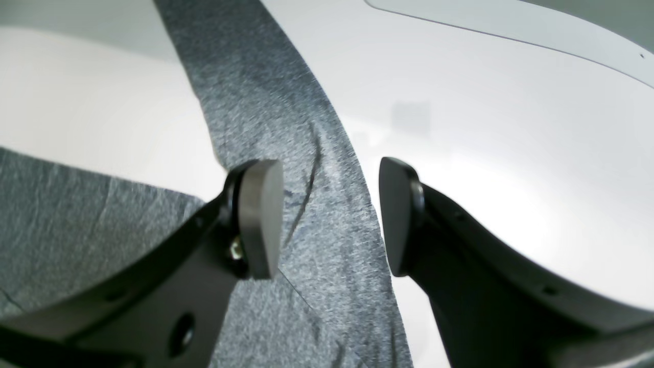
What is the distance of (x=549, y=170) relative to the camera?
13.34 inches

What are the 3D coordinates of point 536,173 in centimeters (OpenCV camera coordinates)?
(25.2, -1.4, 33.8)

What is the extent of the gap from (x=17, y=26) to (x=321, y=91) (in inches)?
17.00

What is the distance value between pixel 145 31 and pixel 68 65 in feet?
0.356

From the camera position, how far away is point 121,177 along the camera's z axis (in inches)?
13.11

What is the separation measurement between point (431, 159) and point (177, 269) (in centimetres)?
32.4

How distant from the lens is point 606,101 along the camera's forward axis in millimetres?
361

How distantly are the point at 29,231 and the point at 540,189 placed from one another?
60.4 centimetres

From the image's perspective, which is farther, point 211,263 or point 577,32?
point 577,32

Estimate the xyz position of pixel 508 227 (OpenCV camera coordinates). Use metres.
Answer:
(0.209, 0.050, 0.324)

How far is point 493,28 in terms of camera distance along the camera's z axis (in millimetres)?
376

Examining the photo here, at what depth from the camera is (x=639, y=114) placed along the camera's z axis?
35.8cm

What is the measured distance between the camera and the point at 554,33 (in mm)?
377

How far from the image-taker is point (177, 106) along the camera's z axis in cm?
35.2

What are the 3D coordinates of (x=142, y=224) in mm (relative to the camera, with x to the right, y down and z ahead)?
(-215, 46, 322)

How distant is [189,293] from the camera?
0.067 metres

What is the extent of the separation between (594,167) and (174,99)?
53.0 cm

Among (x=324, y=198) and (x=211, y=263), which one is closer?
(x=211, y=263)

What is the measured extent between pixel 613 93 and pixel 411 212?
0.466 metres

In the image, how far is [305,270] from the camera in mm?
314

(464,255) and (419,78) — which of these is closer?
(464,255)
